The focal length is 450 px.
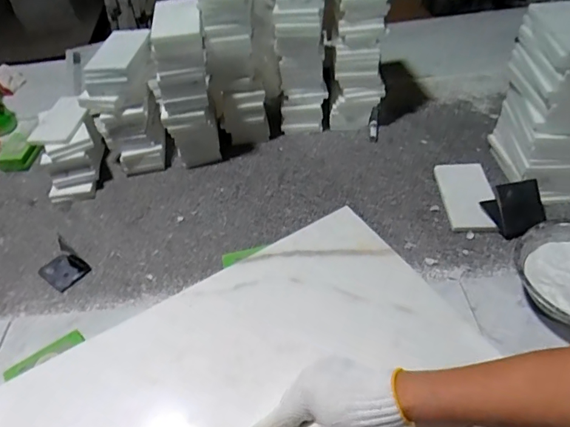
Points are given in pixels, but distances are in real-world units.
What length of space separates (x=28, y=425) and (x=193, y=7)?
0.64 meters

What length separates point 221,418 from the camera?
477mm

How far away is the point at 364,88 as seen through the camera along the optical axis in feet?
2.86

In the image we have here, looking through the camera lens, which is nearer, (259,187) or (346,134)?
(259,187)

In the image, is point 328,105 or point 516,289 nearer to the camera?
point 516,289

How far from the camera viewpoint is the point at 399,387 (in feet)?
1.33

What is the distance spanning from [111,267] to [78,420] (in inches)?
10.14

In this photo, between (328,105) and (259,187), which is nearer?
(259,187)

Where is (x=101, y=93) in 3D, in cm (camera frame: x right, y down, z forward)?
(-32.2, -21.1, 78.0)

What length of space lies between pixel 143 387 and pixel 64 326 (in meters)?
0.18

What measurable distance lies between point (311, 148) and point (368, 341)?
17.71 inches

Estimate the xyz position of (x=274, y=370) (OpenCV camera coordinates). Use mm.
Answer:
(-12, 174, 506)

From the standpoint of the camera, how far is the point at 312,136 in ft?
3.01

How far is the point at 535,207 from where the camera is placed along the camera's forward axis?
0.68 metres

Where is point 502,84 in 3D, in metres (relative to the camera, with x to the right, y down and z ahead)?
(0.472, -0.282, 1.016)

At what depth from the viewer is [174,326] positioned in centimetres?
54.8

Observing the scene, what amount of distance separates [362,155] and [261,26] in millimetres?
298

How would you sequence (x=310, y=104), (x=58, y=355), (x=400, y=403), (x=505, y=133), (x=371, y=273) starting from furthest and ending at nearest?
(x=310, y=104) → (x=505, y=133) → (x=371, y=273) → (x=58, y=355) → (x=400, y=403)

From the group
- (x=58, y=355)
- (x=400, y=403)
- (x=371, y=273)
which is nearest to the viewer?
(x=400, y=403)

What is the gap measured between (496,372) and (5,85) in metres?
1.32

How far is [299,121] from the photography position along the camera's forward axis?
0.92m

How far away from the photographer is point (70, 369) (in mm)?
518

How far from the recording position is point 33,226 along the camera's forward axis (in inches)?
30.76
